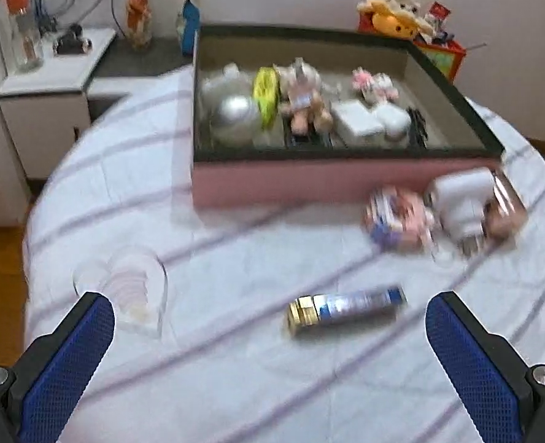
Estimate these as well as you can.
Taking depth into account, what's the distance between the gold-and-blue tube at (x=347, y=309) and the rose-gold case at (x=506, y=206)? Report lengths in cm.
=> 18.2
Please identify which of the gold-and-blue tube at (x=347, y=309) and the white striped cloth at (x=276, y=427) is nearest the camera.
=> white striped cloth
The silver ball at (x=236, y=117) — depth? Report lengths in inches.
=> 12.3
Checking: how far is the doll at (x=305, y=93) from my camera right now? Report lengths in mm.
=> 337
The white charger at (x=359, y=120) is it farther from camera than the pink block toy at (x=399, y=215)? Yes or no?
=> yes
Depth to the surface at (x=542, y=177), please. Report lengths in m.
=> 0.379
